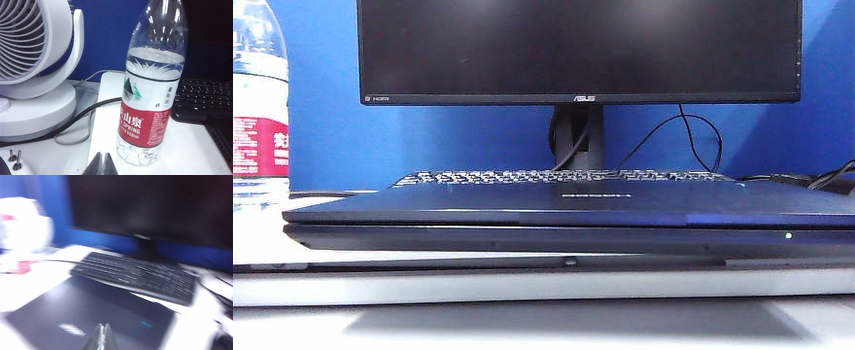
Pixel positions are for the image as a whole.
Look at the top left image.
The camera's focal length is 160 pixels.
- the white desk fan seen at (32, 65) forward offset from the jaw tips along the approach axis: 18 cm
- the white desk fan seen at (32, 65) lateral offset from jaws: left by 13 cm
